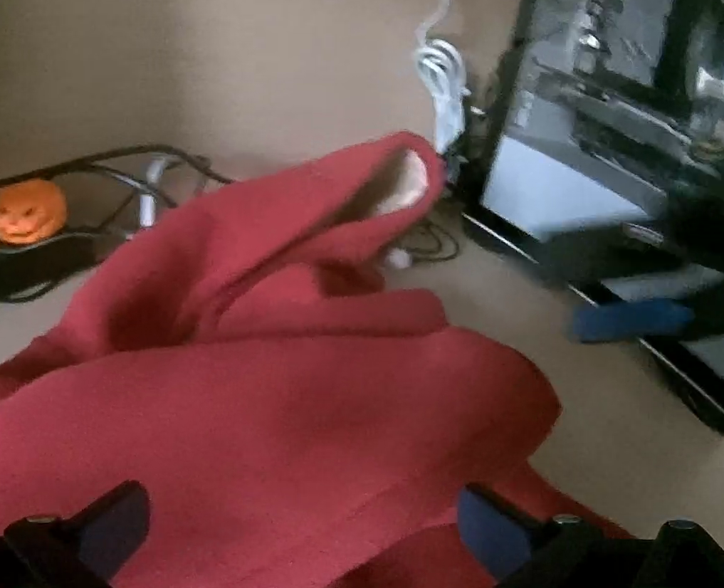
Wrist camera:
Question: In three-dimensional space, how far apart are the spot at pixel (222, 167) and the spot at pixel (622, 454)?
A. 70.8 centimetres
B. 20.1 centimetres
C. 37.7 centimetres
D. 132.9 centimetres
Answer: C

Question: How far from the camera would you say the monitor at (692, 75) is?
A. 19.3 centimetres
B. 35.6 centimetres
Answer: B

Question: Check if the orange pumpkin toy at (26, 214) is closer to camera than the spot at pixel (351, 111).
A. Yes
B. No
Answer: A

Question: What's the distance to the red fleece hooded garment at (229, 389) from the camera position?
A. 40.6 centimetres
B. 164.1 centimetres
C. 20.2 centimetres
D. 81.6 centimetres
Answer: C

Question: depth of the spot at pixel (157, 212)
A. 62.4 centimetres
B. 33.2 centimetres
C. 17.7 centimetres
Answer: B

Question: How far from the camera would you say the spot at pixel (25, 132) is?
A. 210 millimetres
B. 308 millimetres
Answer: B

